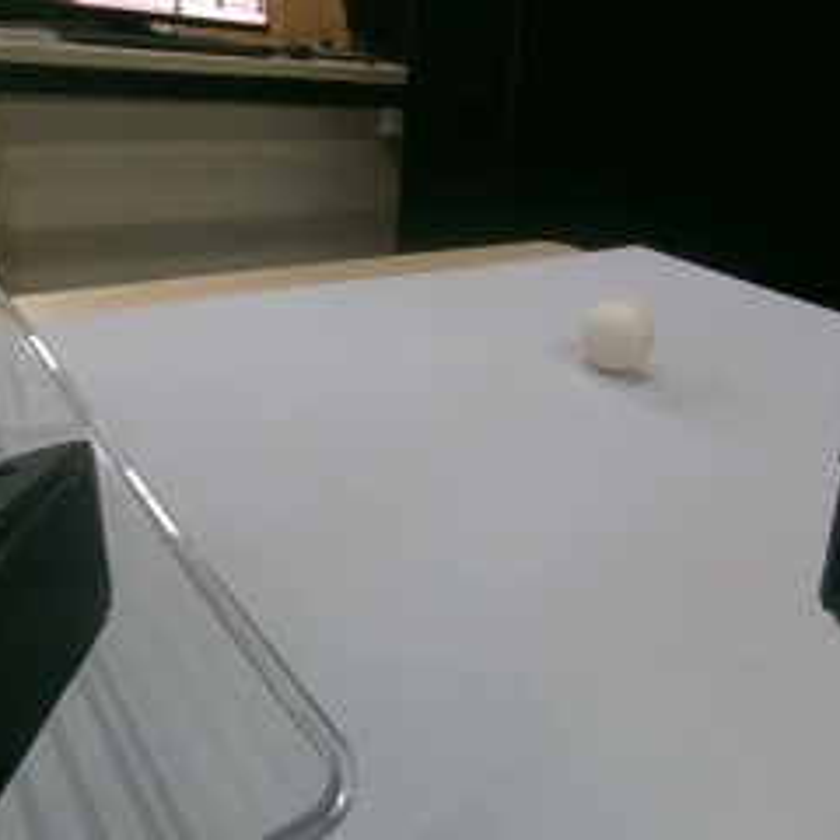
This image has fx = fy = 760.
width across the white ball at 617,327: 0.035 meters
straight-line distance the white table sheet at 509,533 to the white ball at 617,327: 0.178 meters
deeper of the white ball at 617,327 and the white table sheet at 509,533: the white ball
